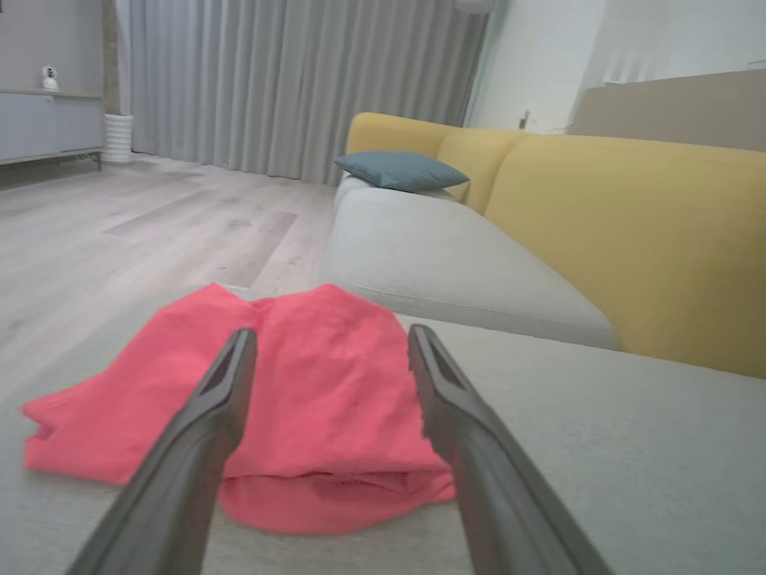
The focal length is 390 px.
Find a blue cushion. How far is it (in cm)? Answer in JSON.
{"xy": [400, 170], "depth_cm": 168.7}
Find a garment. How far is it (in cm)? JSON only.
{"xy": [306, 399], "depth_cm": 23.5}
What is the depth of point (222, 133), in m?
3.577
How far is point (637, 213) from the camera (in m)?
0.772
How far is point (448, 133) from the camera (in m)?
2.645
